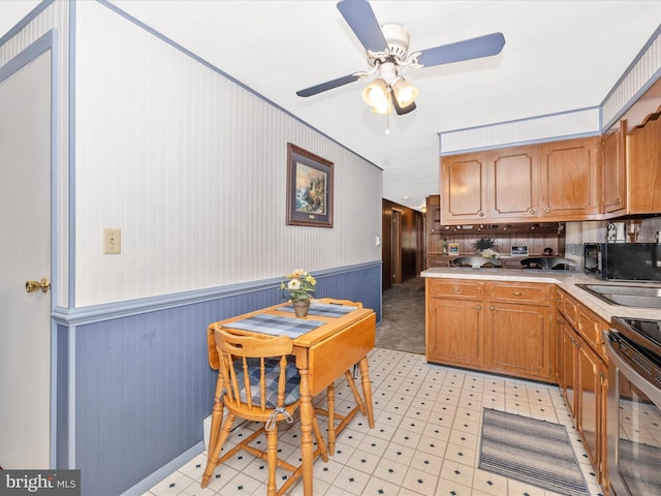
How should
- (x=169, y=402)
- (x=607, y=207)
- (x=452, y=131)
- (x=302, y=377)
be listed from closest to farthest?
(x=302, y=377)
(x=169, y=402)
(x=607, y=207)
(x=452, y=131)

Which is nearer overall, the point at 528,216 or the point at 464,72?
the point at 464,72

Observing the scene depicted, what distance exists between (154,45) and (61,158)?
2.47 feet

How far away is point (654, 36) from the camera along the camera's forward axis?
5.36 feet

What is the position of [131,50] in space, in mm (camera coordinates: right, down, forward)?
(-964, -959, 1489)

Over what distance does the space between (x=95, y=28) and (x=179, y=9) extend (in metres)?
0.37

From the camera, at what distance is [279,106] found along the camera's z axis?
2.46 metres

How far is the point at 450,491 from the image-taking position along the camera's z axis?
1.49 meters

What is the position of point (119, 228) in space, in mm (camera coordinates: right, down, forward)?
(-992, -90, 1443)

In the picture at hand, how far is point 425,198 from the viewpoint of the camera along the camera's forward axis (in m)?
7.23

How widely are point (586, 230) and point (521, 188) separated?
32.7 inches

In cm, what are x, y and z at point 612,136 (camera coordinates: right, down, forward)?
(209, -82, 228)

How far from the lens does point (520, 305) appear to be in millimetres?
2574

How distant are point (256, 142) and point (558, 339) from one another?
2.74m

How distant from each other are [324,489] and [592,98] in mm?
3237

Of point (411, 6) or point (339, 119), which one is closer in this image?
point (411, 6)

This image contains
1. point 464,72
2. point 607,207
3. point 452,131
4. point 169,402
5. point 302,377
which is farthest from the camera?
point 452,131

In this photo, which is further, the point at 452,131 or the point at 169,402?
the point at 452,131

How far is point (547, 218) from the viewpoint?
2.76 metres

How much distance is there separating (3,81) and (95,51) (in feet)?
2.57

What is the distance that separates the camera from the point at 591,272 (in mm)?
2557

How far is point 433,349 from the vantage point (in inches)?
116

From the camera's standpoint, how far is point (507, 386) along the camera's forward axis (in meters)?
2.57
